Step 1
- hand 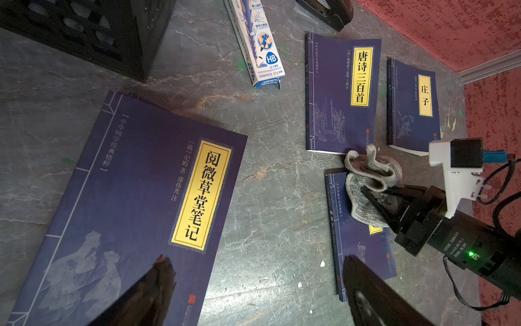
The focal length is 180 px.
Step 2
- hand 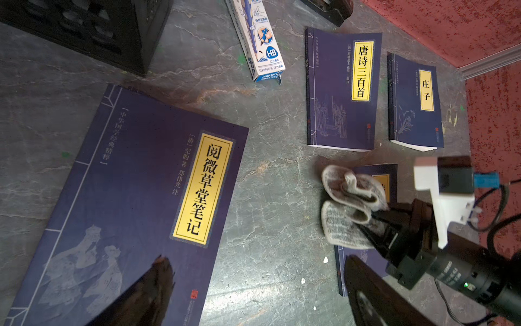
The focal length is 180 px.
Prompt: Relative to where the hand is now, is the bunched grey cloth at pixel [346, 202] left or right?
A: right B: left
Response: A

